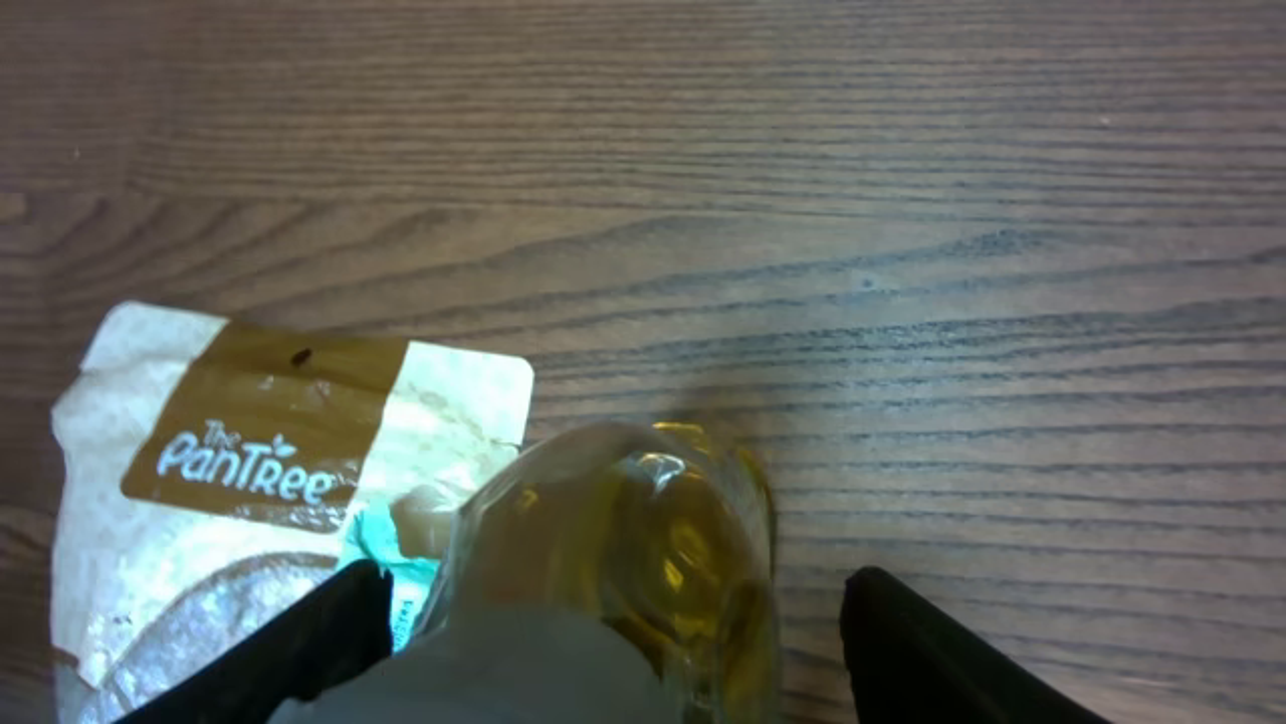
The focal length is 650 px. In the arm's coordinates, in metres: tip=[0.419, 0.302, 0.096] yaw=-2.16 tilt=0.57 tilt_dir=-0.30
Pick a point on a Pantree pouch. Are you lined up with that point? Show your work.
Pantree pouch: at (244, 431)
Where the gripper would land: (698, 515)
Error right in the image ≈ -0.139 m
Error up in the image ≈ 0.024 m
Image right, in the arm's axes = (cos(yaw), sin(yaw)) = (cos(-2.16), sin(-2.16)) = (-0.556, -0.831)
Image up, in the arm's axes = (-sin(yaw), cos(yaw)) = (0.831, -0.556)
Move = error right × image right + error up × image up = -0.139 × (-0.556, -0.831) + 0.024 × (0.831, -0.556) = (0.097, 0.102) m
Target = tip + move = (0.419, 0.302) + (0.097, 0.102) = (0.516, 0.404) m
Length of the move = √(0.097² + 0.102²) = 0.141 m
Lined up (within 0.02 m)? 0.141 ≥ 0.02, so no
